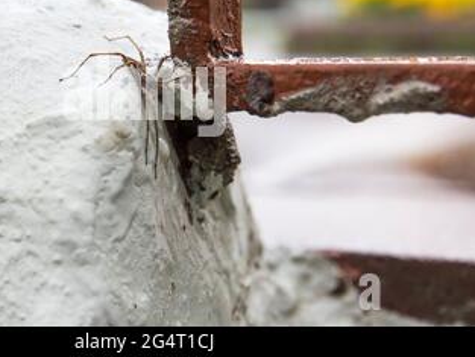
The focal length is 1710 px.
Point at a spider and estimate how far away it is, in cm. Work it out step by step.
Position in the image: (143, 85)
Opposite edges: (111, 37), (157, 176)
Span in pixels = √((157 - 111)² + (176 - 37)²) = 146 px
Physical span ≈ 4.8 cm
Depth = focal length × physical span / span in pixels = 1710 × 4.8 / 146 = 56.2 cm
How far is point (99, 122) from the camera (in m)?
0.533
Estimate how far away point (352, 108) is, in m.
0.544
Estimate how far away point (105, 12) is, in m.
0.604
